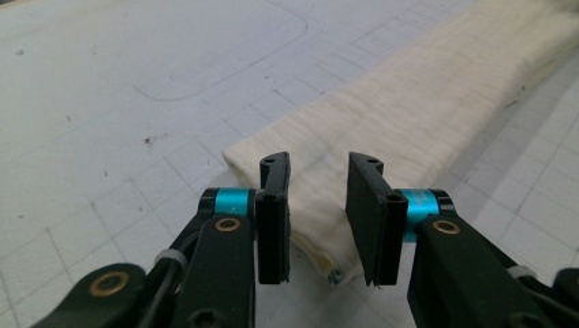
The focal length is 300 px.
Of the point at x=501, y=111 and the point at x=135, y=45, the more distant from the viewpoint is the point at x=135, y=45.
Of the point at x=85, y=249 and the point at x=507, y=160, the more distant from the viewpoint is the point at x=507, y=160.
Of the point at x=120, y=178 and the point at x=245, y=216, the more distant from the viewpoint is the point at x=120, y=178.
The direct distance between the point at x=120, y=178 and the point at x=507, y=160 works out to 19.9 cm.
The distance from the camera to the point at x=519, y=146 is 15.9 cm.
